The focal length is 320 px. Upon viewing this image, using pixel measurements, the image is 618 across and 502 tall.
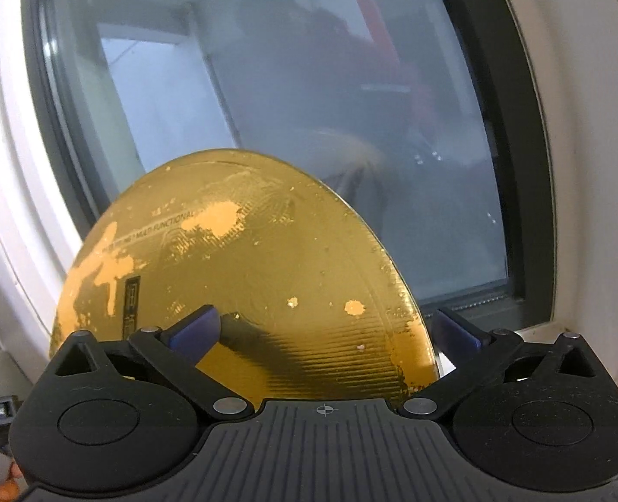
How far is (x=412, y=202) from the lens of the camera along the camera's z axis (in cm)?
25.8

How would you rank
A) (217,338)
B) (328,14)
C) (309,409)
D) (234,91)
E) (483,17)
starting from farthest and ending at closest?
(234,91) → (328,14) → (483,17) → (217,338) → (309,409)

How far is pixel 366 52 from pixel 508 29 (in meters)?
0.112

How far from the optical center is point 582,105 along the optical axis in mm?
133

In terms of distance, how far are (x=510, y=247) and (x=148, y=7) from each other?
416 millimetres

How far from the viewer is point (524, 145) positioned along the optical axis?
0.634 feet

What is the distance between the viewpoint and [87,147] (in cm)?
31.0

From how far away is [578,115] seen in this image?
0.142 metres

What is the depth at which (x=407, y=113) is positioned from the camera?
226 millimetres

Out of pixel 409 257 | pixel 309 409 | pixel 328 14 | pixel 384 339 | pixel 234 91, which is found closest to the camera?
pixel 309 409

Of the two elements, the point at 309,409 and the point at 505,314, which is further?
the point at 505,314

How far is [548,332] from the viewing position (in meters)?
0.234

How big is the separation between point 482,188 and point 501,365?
20.7cm

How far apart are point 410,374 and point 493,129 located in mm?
202

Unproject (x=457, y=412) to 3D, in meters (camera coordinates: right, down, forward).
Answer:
(0.029, 0.032, 0.053)

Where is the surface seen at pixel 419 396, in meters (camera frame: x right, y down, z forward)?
(0.023, 0.031, 0.060)

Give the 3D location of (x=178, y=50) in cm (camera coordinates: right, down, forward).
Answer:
(-12.6, -18.5, 24.2)

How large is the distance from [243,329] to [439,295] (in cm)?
22.2

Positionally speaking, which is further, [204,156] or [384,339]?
[204,156]

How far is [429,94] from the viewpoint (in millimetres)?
215

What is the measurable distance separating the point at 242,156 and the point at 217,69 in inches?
5.79

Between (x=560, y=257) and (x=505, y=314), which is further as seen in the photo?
(x=505, y=314)

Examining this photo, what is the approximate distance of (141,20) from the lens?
23.1 cm
